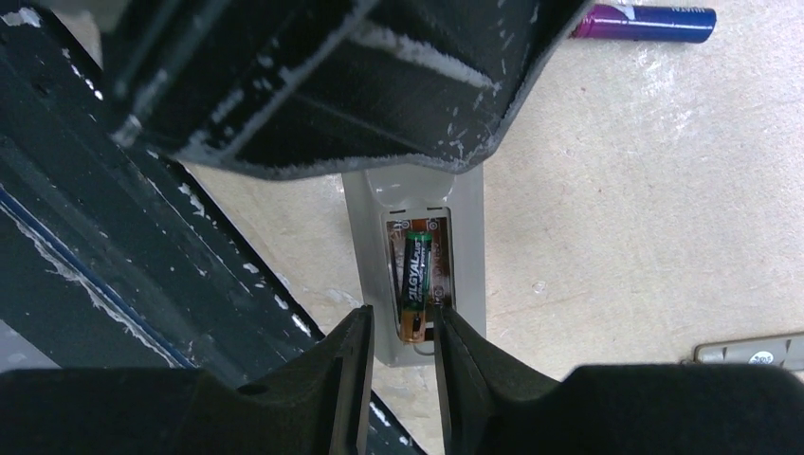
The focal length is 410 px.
Would a sideways shift to the camera's right take the gripper toward or away from the purple-blue battery at pixel (612, 21)?
toward
If this photo were turned upside down, which would then appear lower in it: the green battery at pixel (417, 239) or the purple-blue battery at pixel (612, 21)?
the purple-blue battery
Which edge of the image, left or right, should be trimmed inward to remove the green battery at pixel (417, 239) while keeping the purple-blue battery at pixel (612, 21)?
left
